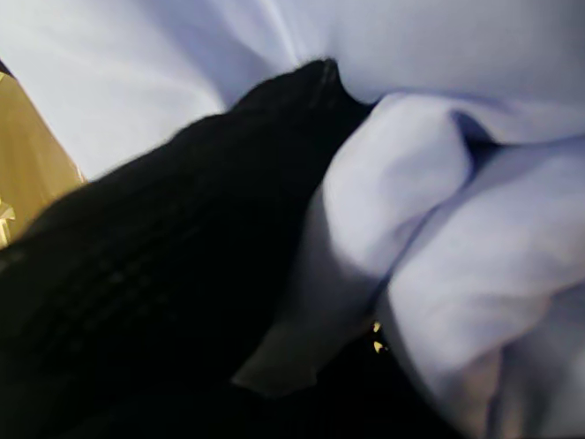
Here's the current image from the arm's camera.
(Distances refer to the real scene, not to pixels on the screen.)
Point (333, 342) and point (476, 138) are 1.4 in apart.
Along the camera's viewing axis, point (475, 344) is 2.5 in out.
The depth of point (455, 343) is 2.5 in.
As the crow flies, point (455, 343) to point (475, 344) is 0.1 in.
The distance between the camera and point (530, 351) comes out to 2.7 in.
By my estimate, point (420, 190) is 2.6 in from the camera.
From point (420, 190) to point (247, 157) it is 0.9 in.
